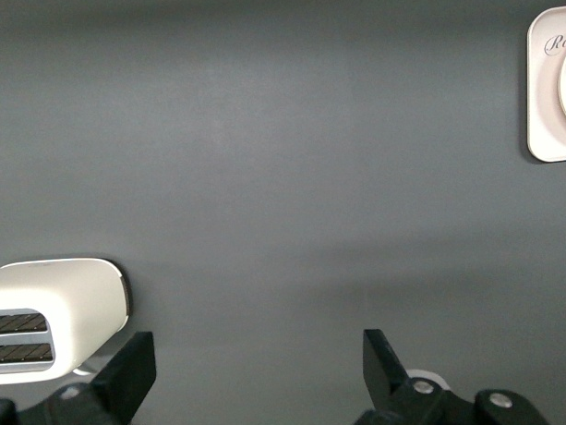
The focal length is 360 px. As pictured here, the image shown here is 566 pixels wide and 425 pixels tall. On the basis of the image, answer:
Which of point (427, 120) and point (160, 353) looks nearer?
point (427, 120)

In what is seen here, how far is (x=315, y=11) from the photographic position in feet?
1.76

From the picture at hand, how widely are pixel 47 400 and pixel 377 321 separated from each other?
56.3 cm

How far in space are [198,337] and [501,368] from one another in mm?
523

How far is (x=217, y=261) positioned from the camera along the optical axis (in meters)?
0.60

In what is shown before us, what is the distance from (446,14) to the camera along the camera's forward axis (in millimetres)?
531

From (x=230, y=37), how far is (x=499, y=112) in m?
0.43

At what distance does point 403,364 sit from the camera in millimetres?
609

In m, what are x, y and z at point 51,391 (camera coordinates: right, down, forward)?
(-0.423, 0.326, 0.641)

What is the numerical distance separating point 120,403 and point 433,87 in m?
0.57

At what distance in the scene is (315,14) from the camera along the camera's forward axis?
53.8cm

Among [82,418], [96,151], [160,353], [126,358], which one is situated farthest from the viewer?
[160,353]

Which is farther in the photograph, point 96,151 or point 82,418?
point 96,151

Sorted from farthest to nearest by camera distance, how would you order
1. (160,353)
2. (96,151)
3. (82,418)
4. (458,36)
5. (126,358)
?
1. (160,353)
2. (96,151)
3. (458,36)
4. (126,358)
5. (82,418)

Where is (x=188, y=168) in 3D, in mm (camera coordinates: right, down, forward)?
(-152, -70, 577)

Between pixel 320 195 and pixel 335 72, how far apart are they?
0.19 m

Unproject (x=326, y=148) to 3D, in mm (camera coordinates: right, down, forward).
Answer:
(68, -101, 564)

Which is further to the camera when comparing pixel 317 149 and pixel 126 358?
pixel 317 149

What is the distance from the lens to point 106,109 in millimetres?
568

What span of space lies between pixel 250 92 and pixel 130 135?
0.20 m

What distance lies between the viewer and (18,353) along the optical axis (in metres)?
0.49

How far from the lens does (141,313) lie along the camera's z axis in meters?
0.61

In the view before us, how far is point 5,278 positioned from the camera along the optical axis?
50.6cm
